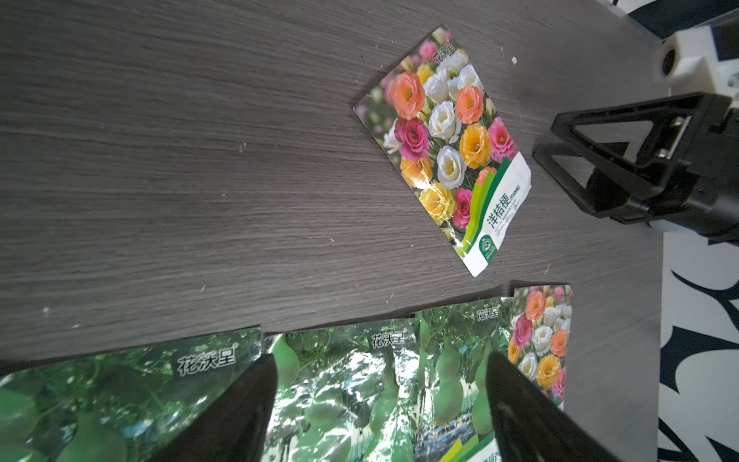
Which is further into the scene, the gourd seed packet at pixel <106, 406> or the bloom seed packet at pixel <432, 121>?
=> That would be the bloom seed packet.
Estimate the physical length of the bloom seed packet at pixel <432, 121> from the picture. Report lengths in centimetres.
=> It measures roughly 16.4 cm.
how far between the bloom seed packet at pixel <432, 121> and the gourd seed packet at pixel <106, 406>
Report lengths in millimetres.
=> I get 248 mm.
